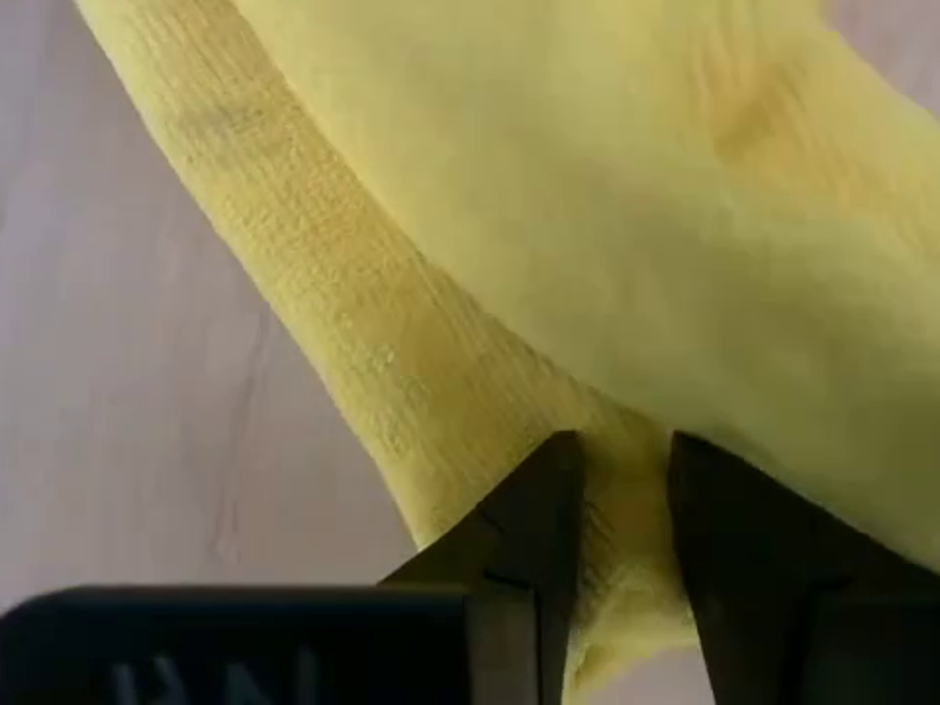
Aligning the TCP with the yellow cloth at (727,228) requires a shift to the right.
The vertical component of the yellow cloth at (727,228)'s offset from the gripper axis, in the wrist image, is 41 mm up.
